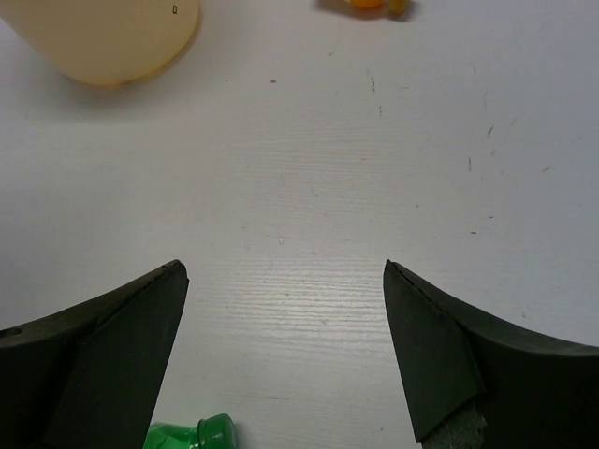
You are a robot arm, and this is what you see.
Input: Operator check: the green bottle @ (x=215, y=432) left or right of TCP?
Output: Left.
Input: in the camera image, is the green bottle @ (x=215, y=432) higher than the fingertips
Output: No.
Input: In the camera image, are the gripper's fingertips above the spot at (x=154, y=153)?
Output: No.
